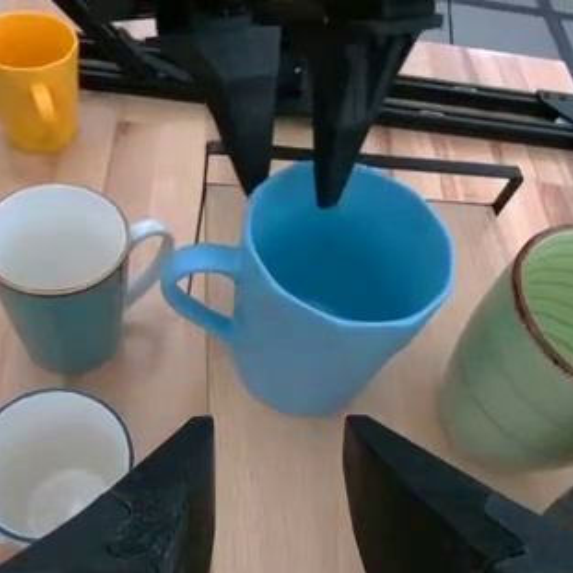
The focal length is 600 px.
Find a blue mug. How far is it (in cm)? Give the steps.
Location: (338, 269)
Endpoints: (233, 354), (412, 189)
Span in pixels = sqrt((412 - 233)^2 + (354 - 189)^2) = 243 px
Actual span ≈ 10.9 cm
Distance from the camera = focal length * actual span / span in pixels = 600 * 10.9 / 243 = 26.9 cm
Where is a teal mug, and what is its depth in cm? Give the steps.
Location: (59, 240)
Endpoints: (22, 341), (100, 195)
Span in pixels = sqrt((100 - 22)^2 + (341 - 195)^2) = 166 px
Actual span ≈ 11.4 cm
Distance from the camera = focal length * actual span / span in pixels = 600 * 11.4 / 166 = 41.2 cm
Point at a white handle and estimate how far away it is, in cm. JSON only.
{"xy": [150, 229], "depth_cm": 41.8}
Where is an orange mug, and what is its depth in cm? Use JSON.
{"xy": [23, 39], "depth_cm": 54.1}
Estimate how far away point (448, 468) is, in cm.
8.2
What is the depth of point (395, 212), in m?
0.27
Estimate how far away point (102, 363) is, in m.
0.46
